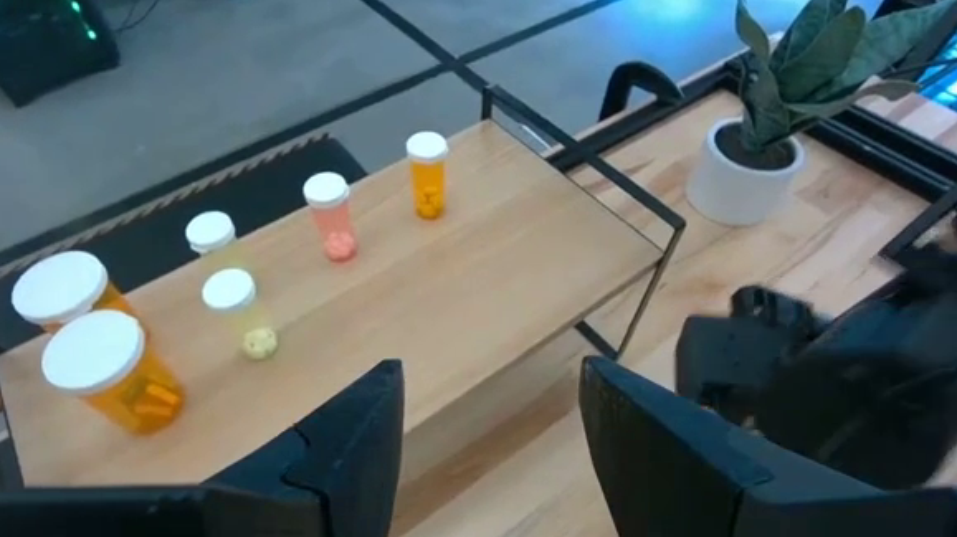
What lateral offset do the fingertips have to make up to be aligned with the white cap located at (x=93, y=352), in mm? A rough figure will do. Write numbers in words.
Left one hundred eighty-one millimetres.
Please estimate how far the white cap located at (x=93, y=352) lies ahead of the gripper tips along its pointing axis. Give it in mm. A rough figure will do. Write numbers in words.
One hundred thirty-six millimetres.
